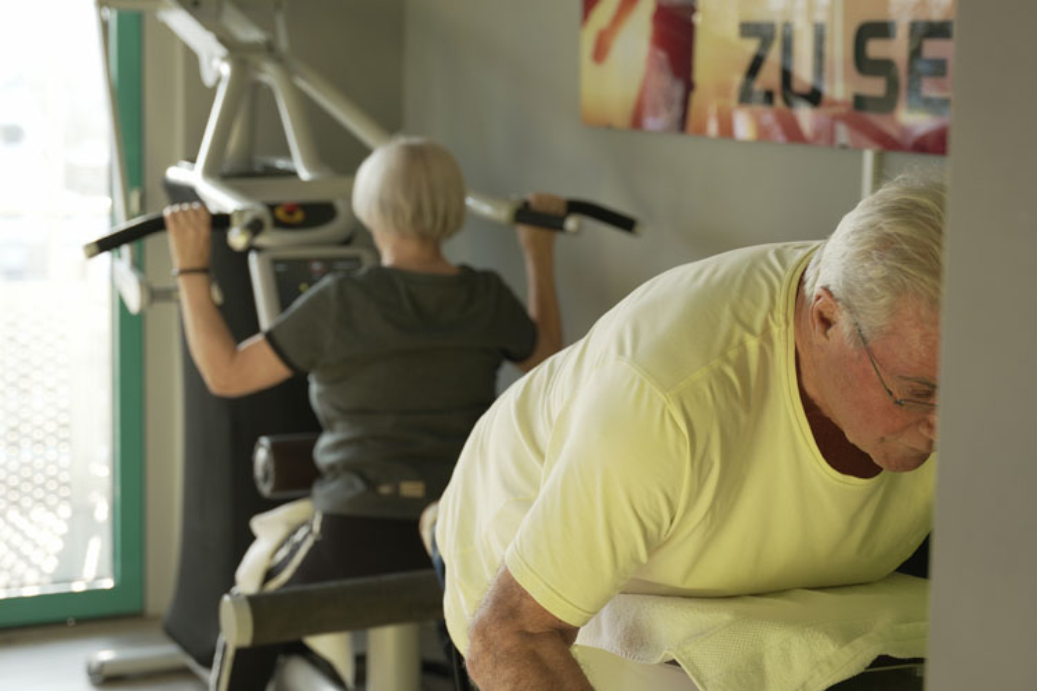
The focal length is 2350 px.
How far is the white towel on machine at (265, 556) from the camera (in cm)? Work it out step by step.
Opposite edges: (301, 498), (352, 690)
Actual span: about 35.8 cm
Apparent span = sqrt((352 - 301)^2 + (690 - 498)^2) = 199 px
Depth = focal length * actual span / apparent span = 2350 * 35.8 / 199 = 422.8 cm
